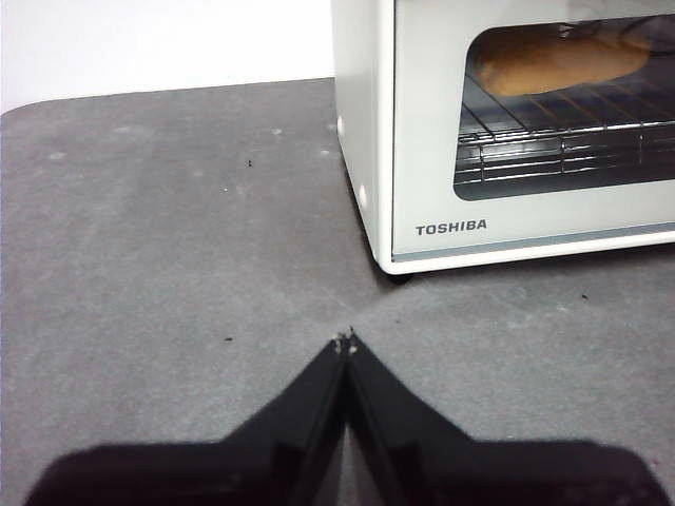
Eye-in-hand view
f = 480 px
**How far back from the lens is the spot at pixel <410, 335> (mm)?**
Maybe 275 mm.

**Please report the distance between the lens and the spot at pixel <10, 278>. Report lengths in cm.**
Close to 33.3 cm.

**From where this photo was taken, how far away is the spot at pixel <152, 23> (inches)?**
Somewhere near 24.3 in.

